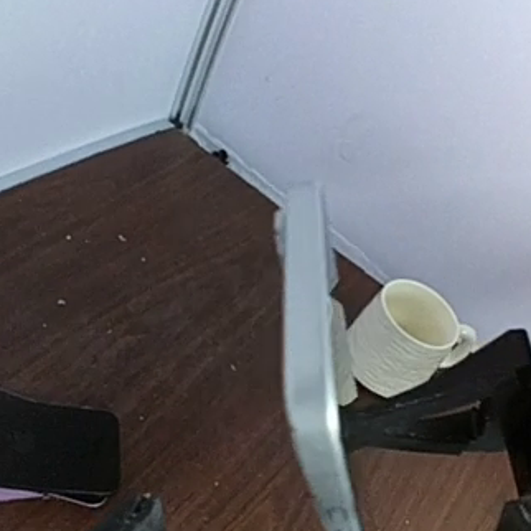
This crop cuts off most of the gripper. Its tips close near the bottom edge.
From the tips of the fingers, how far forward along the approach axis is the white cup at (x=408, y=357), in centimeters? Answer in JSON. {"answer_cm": 36.6}
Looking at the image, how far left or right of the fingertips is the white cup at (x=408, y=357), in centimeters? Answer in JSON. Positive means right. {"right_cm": 7.3}
